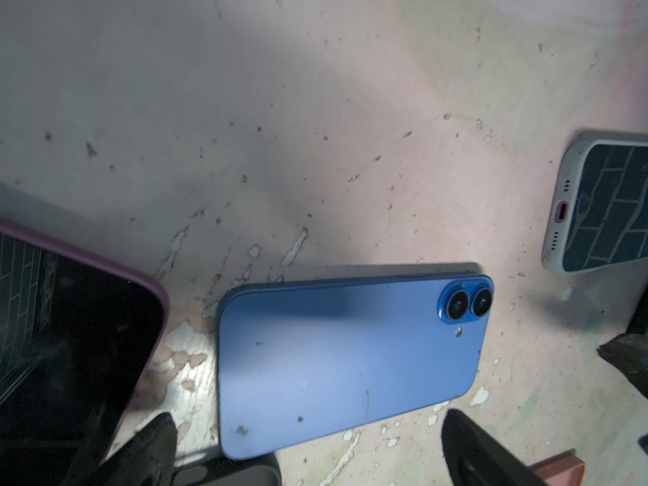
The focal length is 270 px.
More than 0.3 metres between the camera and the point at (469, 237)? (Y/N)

N

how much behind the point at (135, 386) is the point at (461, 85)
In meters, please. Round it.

~0.05 metres

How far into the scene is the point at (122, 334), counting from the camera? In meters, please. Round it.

~0.08 metres

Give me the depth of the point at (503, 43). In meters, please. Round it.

~0.14 metres

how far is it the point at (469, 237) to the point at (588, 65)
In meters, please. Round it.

~0.11 metres

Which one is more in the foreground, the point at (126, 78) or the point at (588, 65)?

the point at (126, 78)

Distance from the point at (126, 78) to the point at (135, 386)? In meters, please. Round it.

~0.09 metres

